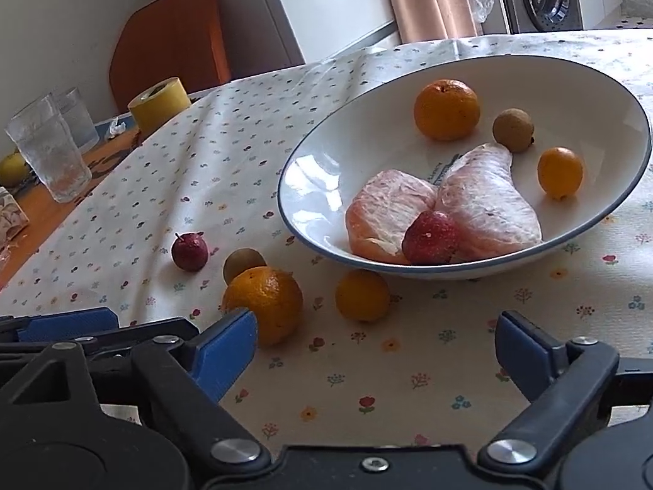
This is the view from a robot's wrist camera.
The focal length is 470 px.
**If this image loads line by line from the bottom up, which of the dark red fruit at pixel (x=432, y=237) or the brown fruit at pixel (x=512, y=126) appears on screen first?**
the dark red fruit

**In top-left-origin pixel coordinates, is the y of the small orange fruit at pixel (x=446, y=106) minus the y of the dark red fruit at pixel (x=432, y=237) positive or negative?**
negative

